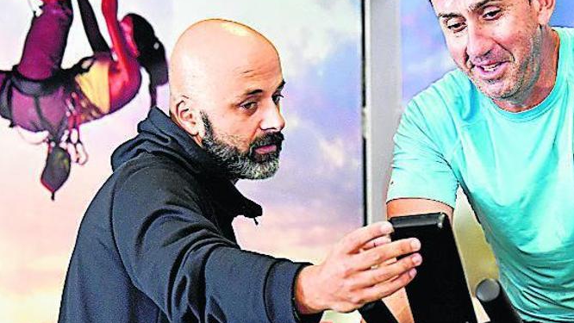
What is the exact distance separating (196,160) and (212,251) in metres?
0.48

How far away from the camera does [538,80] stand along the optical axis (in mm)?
2188

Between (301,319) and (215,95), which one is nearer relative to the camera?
(301,319)

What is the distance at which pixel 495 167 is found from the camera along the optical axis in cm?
227

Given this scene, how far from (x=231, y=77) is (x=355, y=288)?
805 mm

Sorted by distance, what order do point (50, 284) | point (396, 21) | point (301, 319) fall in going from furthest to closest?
point (396, 21) → point (50, 284) → point (301, 319)

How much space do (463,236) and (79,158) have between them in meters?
1.40

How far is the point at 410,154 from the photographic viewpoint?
2.33 m

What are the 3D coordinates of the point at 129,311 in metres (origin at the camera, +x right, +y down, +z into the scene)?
(-0.27, 0.25, 1.67)

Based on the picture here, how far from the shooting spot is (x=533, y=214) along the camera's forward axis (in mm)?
2229

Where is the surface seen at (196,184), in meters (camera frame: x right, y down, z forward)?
(-0.16, 0.04, 1.75)

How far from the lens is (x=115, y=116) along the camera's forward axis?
2.76 metres

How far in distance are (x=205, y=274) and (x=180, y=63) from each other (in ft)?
2.52

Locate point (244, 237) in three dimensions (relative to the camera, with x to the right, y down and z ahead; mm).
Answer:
(-134, 238, 3069)

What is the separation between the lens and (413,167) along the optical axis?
7.56 feet

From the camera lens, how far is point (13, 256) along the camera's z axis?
8.26 feet

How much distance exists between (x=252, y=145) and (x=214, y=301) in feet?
2.10

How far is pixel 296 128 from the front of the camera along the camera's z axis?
10.8ft

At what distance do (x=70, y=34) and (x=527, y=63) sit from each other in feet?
4.07

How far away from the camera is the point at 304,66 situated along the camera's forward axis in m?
3.35

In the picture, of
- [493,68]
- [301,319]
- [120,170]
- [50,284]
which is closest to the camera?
[301,319]

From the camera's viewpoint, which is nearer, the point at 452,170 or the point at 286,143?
the point at 452,170

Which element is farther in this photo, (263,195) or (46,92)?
(263,195)
